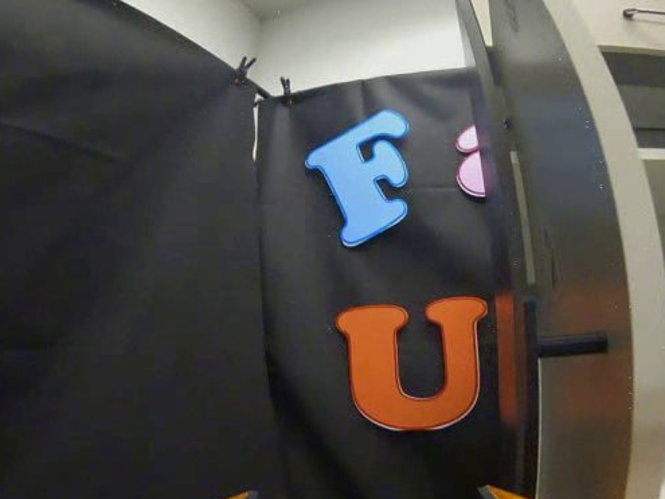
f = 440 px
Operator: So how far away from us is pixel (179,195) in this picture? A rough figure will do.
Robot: About 0.86 m.
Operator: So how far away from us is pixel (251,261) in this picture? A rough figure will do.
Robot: About 1.03 m.
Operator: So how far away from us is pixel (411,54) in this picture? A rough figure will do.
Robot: About 1.50 m.
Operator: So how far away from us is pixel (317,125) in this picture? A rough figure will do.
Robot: About 1.16 m.
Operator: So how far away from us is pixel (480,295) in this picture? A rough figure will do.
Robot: About 0.93 m.
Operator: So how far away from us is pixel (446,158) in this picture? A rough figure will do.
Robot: About 1.02 m.
